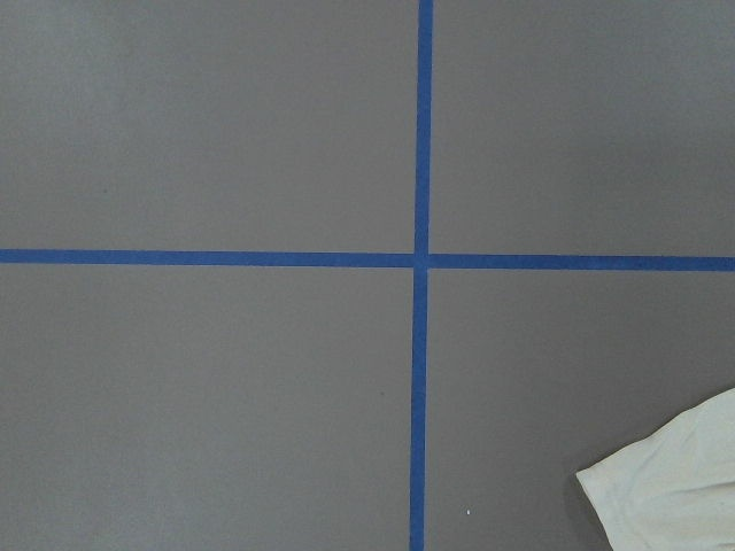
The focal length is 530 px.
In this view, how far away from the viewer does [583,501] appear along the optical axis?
1.189 ft

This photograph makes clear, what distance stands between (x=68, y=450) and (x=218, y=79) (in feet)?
0.925

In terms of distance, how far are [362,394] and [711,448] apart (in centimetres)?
23.7

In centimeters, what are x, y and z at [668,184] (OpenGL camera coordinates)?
(20.5, 6.5, -36.4)

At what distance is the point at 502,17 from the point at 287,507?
14.59 inches

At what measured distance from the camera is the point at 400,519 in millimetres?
367

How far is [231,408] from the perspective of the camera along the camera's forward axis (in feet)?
1.220

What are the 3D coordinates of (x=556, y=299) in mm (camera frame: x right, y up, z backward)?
(129, -14, -366)

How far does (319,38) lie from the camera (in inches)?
14.71

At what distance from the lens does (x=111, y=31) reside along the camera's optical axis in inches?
14.90

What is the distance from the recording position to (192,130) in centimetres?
37.6

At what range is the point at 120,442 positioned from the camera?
1.228 ft

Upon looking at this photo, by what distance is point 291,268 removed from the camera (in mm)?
372

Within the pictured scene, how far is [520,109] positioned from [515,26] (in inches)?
2.27

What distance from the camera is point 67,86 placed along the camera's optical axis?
1.243ft

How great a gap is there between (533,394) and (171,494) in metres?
0.260

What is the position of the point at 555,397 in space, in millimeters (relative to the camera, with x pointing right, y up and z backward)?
(128, -81, -365)

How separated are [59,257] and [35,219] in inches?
1.28
